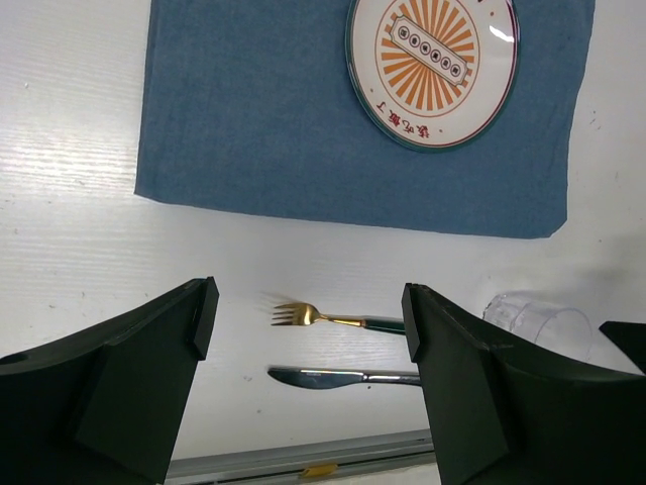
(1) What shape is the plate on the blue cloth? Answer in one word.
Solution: Round
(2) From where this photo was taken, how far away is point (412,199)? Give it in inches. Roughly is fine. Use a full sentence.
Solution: Point (412,199) appears at a camera distance of 17 inches.
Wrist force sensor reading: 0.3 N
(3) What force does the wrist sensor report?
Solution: The wrist sensor reports a force of 0.3 N.
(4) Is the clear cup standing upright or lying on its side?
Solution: The clear cup is lying on its side.
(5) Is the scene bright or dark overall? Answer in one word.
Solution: Bright
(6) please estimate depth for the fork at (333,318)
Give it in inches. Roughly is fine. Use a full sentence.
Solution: The camera's distance to the fork at (333,318) comes out to 17 inches.
